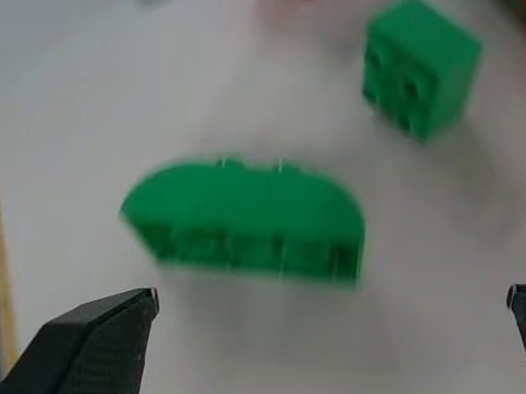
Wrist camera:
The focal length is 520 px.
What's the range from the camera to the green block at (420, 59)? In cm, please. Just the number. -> 15.5
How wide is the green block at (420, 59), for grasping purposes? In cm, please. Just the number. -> 3.9
